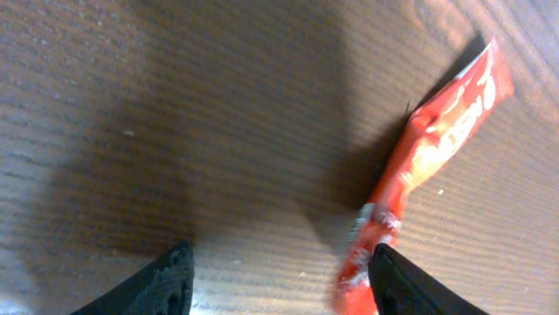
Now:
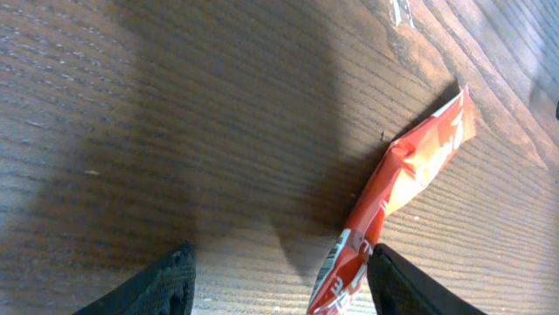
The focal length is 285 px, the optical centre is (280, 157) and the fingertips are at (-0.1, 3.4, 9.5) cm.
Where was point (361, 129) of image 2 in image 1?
[387, 99]
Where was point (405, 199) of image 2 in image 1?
[431, 170]
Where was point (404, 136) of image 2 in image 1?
[426, 103]
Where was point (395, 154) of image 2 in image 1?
[416, 124]
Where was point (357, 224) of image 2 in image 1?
[379, 198]
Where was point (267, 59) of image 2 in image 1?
[295, 24]
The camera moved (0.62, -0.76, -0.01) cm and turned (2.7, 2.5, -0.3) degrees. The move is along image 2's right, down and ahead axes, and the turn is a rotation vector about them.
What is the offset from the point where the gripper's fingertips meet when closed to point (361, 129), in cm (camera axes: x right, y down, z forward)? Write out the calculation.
In image 1: (387, 99)
Lens distortion: small
Without the rotation = (387, 99) rotated by (-2.7, -2.5, 0.3) degrees = (372, 114)
Disparity in y = 114 - 129 = -15 px
Pixels from centre = 114 - 157 = -43 px
Depth = (focal length · move down - pixels from centre · move ahead) / disparity = (285 · (-0.76) - (-43) · (-0.01)) / (-15) = (-216.6 - 0.43) / (-15) = -217.03 / (-15) = 14.5 cm
Right of the camera = (x - centre x) · depth / focal length = (361 - 280) · 14.5 / 285 = 4.1 cm
Down from the camera = (y - centre y) · depth / focal length = (129 - 157) · 14.5 / 285 = -1.4 cm
From the fingertips = (right, down, depth) - fingertips = (4.1, -1.4, 14.5) - (-0.1, 3.4, 9.5) = (4.2, -4.8, 5.0) cm
Between the fingers? no
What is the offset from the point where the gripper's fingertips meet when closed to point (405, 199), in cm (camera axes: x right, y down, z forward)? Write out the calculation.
In image 1: (431, 170)
Lens distortion: small
Without the rotation = (431, 170) rotated by (-2.7, -2.5, 0.3) degrees = (416, 184)
Disparity in y = 184 - 199 = -15 px
Pixels from centre = 184 - 157 = 27 px
Depth = (focal length · move down - pixels from centre · move ahead) / disparity = (285 · (-0.76) - 27 · (-0.01)) / (-15) = (-216.6 - (-0.27)) / (-15) = -216.33 / (-15) = 14.4 cm
Right of the camera = (x - centre x) · depth / focal length = (405 - 280) · 14.4 / 285 = 6.3 cm
Down from the camera = (y - centre y) · depth / focal length = (199 - 157) · 14.4 / 285 = 2.1 cm
From the fingertips = (right, down, depth) - fingertips = (6.3, 2.1, 14.4) - (-0.1, 3.4, 9.5) = (6.4, -1.3, 4.9) cm
Between the fingers? no
